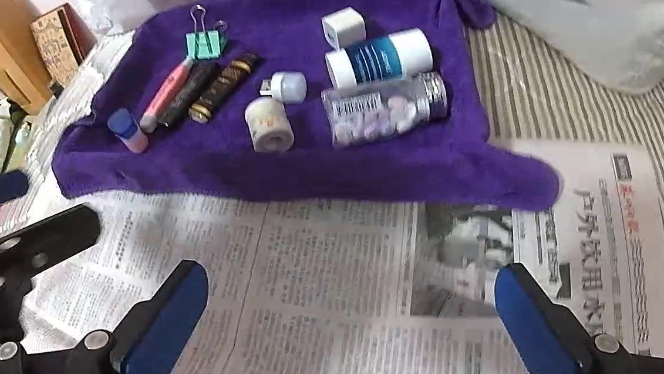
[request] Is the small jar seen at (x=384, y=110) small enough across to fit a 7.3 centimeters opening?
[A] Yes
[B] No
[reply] [A]
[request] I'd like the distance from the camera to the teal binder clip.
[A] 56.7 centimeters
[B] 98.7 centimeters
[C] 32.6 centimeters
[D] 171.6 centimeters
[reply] [C]
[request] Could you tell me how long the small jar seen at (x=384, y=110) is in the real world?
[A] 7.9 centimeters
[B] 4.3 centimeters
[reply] [A]
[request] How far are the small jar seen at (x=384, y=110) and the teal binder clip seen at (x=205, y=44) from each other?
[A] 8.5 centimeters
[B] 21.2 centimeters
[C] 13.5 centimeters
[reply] [B]
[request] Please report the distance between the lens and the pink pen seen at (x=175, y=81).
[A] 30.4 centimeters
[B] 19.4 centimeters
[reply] [A]
